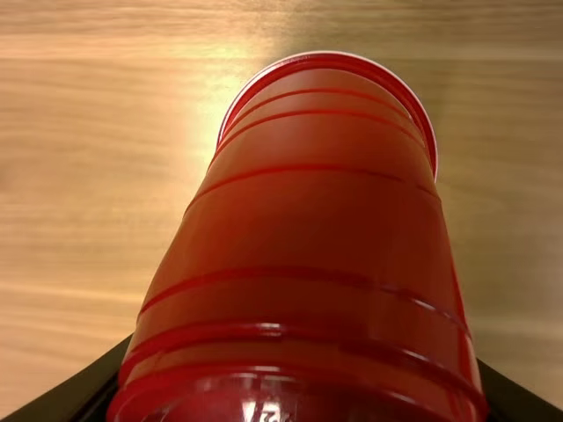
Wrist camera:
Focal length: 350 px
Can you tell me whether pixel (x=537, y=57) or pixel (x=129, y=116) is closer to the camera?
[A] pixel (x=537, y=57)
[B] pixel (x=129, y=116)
A
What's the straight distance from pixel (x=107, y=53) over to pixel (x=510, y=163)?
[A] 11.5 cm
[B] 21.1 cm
B
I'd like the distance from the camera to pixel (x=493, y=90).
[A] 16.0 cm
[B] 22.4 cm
A
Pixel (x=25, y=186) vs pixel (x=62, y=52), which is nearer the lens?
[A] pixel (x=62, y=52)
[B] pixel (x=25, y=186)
A
